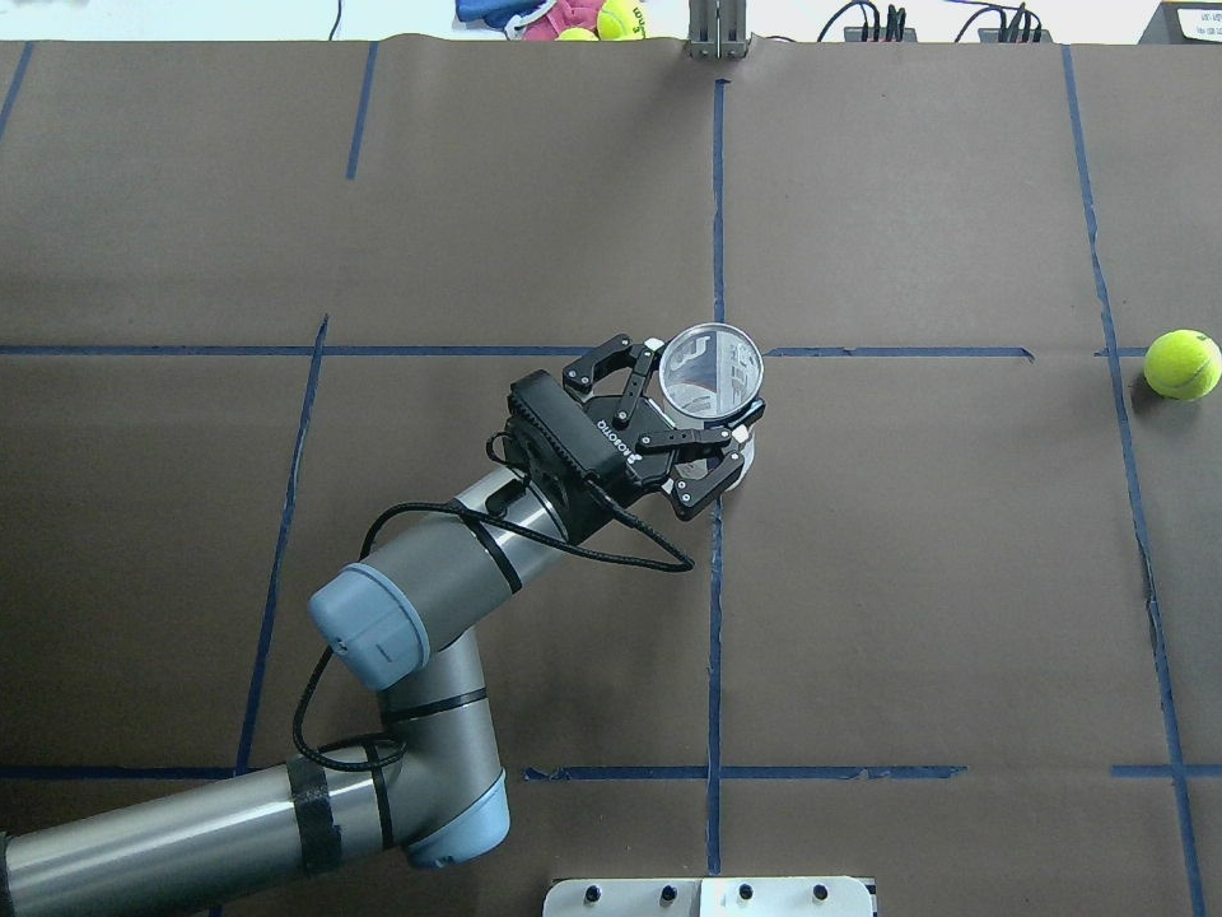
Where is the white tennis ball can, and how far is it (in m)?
(710, 369), 0.745 m
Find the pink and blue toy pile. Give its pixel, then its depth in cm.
(521, 21), 116.4 cm
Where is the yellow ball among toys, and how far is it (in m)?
(618, 21), 1.116 m
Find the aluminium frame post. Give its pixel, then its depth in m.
(716, 27), 0.990 m
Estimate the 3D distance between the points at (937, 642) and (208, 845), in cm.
56.4
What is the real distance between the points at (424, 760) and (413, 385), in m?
0.406
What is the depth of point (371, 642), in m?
0.526
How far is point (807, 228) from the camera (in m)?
0.949
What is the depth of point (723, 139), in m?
0.986
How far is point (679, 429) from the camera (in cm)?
63.7
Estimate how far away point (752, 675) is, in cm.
78.6
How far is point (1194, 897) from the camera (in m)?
0.726
